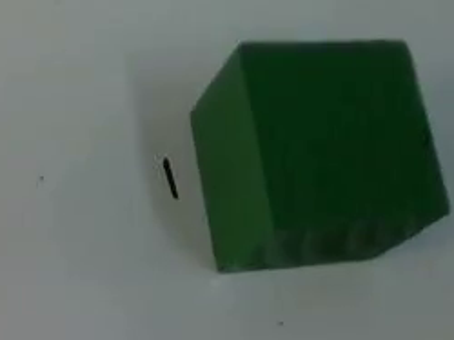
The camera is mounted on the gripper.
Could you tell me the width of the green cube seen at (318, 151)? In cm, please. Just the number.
6.6

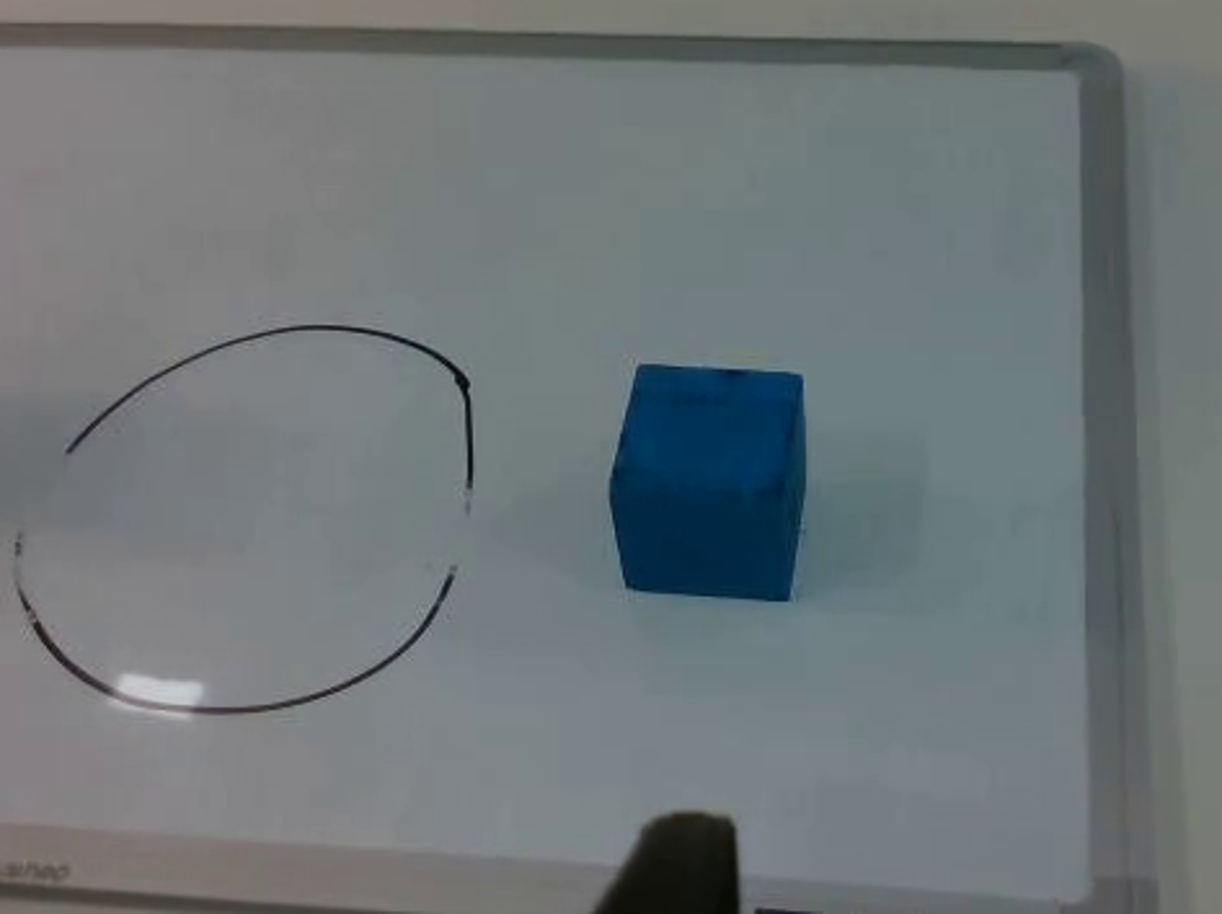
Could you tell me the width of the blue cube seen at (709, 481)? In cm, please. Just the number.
5.7

